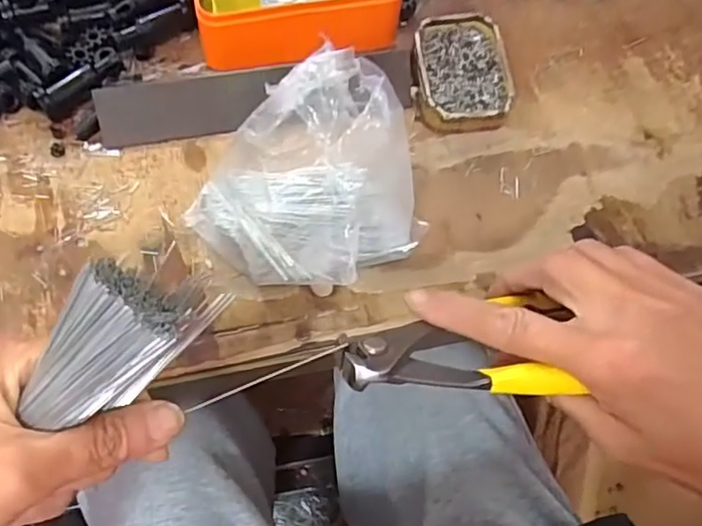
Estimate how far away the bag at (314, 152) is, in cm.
36.3
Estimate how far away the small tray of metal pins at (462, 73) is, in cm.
42.5
